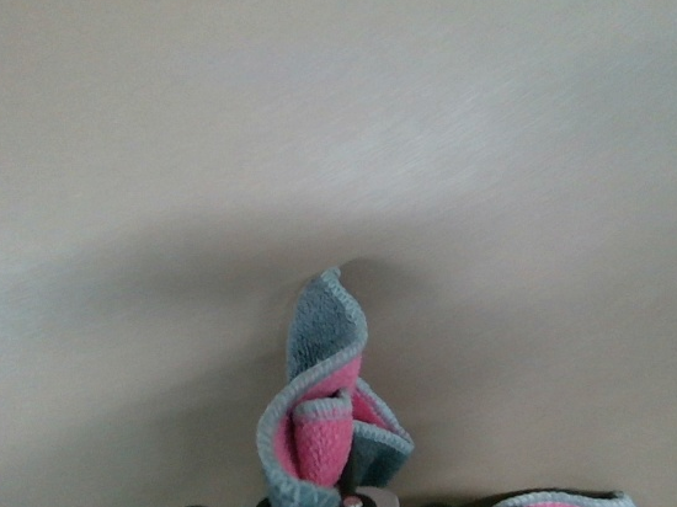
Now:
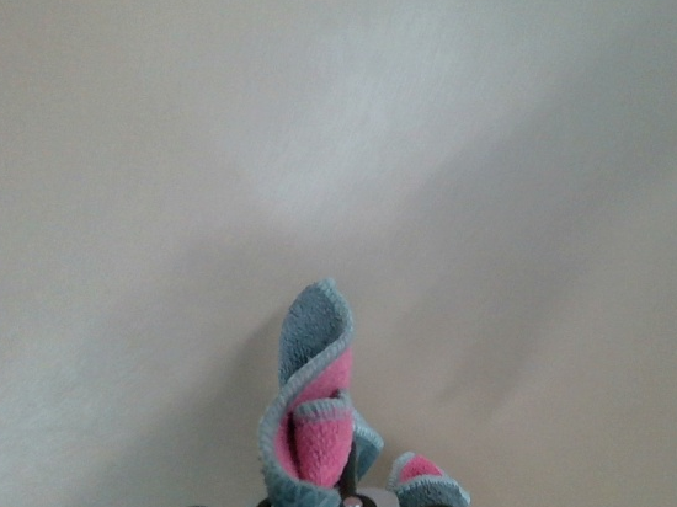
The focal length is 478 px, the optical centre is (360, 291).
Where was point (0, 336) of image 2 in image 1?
out of view
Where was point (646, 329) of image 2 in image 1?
out of view
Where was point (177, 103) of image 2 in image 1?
out of view
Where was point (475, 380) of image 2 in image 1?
out of view
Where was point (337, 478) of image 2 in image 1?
on the gripper
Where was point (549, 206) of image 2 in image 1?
out of view
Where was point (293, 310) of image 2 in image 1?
moved
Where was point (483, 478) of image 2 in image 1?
out of view
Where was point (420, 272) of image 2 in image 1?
out of view
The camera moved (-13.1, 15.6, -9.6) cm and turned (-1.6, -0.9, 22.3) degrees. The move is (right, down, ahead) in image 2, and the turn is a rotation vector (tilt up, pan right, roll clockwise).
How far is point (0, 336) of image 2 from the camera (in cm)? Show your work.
Same point in image 1: out of view, so can't triangulate
Estimated depth: about 27.3 cm
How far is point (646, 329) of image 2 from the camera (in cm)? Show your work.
Same point in image 1: out of view, so can't triangulate
Estimated depth: about 31.1 cm
